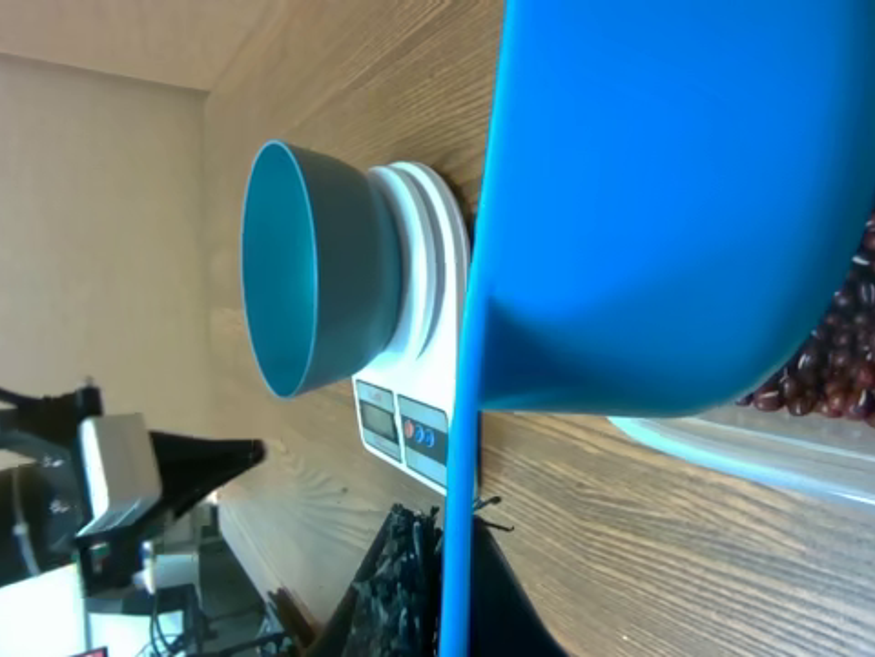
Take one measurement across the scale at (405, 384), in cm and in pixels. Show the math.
Real size ~ 22.0 cm
Edge pixels: (399, 468), (423, 164)
Apparent size = sqrt((423 - 399)**2 + (468 - 164)**2) = 305 px
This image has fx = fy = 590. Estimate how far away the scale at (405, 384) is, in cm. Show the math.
Distance from the camera = focal length * real size / apparent size = 590 * 22.0 / 305 = 42.6 cm
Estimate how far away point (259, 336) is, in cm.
44.2
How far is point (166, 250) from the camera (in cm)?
108.8
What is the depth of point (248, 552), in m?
0.913
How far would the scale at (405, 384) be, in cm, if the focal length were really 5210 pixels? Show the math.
Distance from the camera = focal length * real size / apparent size = 5210 * 22.0 / 305 = 375.8 cm
